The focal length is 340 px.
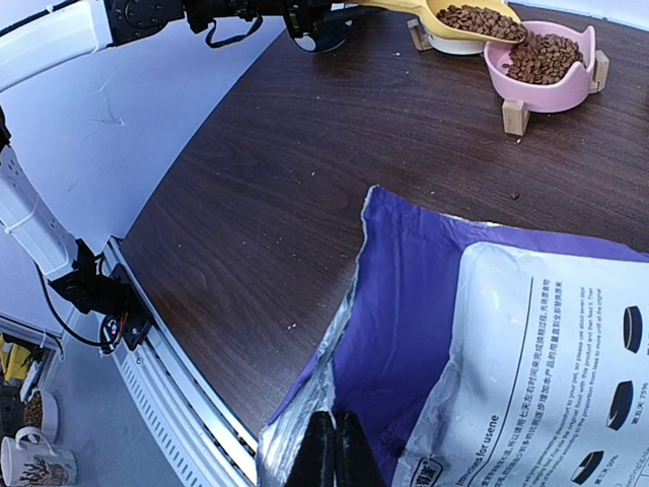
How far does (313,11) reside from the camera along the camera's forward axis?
27.9cm

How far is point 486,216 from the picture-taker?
0.997 ft

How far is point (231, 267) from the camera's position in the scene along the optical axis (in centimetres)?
43.3

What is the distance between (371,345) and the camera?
0.101 metres

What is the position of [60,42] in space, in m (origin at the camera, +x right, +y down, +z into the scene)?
(-0.254, -0.188, 0.217)

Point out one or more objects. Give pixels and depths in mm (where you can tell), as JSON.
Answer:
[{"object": "pet food", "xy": [481, 20], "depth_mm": 284}, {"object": "purple bag", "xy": [426, 293]}]

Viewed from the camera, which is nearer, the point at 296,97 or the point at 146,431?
the point at 146,431

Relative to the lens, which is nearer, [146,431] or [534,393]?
[534,393]

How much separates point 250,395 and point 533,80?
456mm

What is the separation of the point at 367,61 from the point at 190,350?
0.497 m

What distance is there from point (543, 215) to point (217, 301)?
383 millimetres

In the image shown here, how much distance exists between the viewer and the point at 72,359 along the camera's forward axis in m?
0.556

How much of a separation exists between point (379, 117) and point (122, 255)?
0.544m

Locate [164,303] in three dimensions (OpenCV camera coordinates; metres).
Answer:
(-0.247, 0.094, 0.472)

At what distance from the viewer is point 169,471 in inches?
13.40

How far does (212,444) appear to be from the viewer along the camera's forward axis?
332mm

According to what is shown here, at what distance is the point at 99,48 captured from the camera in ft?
0.790

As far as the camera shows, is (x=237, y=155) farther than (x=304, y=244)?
Yes
